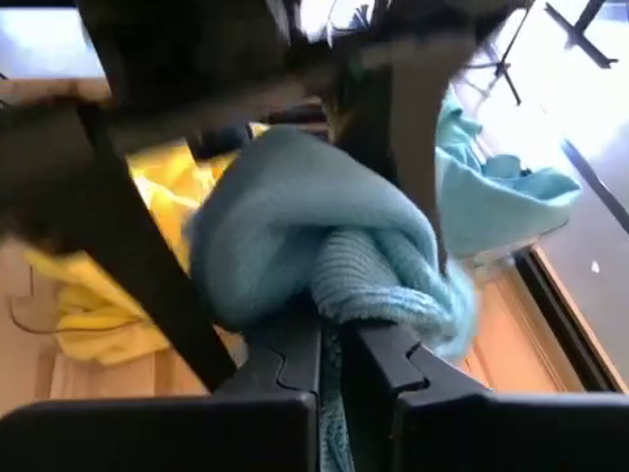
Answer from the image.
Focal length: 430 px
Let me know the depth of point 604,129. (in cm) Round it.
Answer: I'd estimate 223 centimetres.
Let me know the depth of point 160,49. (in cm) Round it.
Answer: I'd estimate 10 centimetres.
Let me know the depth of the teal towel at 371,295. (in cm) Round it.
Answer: I'd estimate 9 centimetres.
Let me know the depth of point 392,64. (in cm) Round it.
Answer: I'd estimate 11 centimetres.
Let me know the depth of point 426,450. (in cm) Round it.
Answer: I'd estimate 5 centimetres.
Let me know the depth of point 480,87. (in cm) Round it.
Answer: I'd estimate 234 centimetres.
